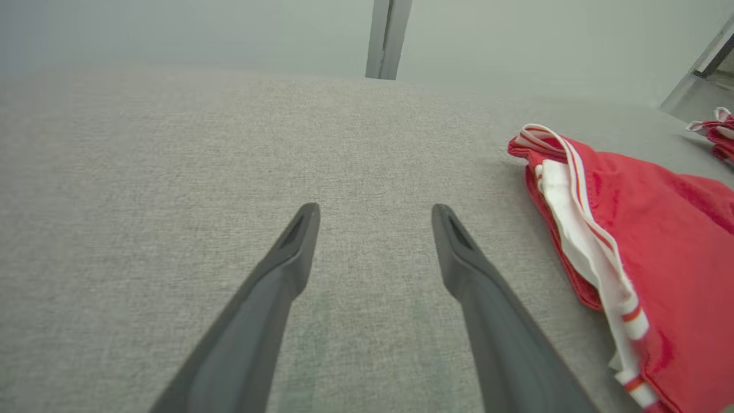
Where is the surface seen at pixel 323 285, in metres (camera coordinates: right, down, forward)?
(-0.023, 0.046, 0.141)

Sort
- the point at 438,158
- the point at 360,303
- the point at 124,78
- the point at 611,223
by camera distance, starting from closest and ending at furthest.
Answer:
1. the point at 360,303
2. the point at 611,223
3. the point at 438,158
4. the point at 124,78

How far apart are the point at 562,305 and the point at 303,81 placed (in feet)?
1.016

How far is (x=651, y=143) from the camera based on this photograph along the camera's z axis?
1.066 ft

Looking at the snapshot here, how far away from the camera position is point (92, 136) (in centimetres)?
19.9

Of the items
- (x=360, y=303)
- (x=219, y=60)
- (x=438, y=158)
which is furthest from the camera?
(x=219, y=60)

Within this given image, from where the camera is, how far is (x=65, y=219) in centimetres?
14.6

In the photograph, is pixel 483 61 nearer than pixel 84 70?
No

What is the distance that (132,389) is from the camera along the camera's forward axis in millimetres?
102

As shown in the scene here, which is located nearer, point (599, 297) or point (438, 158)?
point (599, 297)

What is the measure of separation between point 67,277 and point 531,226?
0.265 metres

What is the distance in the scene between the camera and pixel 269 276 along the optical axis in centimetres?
7.3

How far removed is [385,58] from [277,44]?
0.237m

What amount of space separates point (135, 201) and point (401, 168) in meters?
0.174

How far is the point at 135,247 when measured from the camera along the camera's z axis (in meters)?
0.140

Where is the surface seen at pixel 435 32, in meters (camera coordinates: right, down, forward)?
(0.149, -0.363, 0.614)

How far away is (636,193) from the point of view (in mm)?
187

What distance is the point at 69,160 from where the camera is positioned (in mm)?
178

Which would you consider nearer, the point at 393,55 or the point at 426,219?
the point at 426,219

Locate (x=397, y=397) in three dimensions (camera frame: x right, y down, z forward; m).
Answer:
(0.012, 0.085, 0.114)

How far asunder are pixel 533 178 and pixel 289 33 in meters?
0.559

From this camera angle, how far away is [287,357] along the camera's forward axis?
0.118 meters

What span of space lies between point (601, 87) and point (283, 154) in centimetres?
96.6
